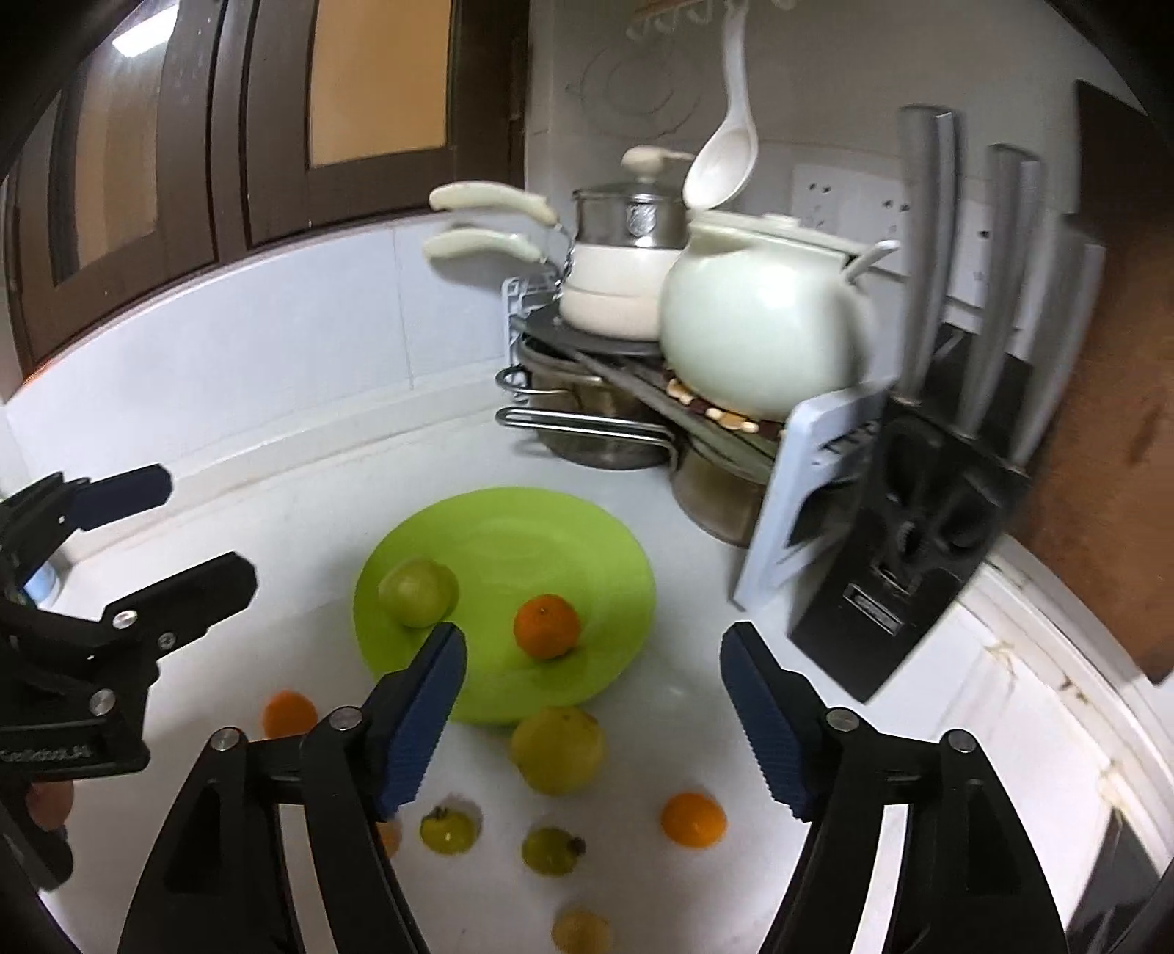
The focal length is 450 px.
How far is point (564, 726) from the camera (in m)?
0.209
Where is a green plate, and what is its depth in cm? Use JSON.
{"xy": [511, 544], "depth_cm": 37.1}
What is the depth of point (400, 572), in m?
0.282
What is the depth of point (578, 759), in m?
0.200
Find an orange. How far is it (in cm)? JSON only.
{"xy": [548, 627], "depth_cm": 27.1}
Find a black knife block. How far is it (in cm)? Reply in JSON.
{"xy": [874, 607], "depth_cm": 23.8}
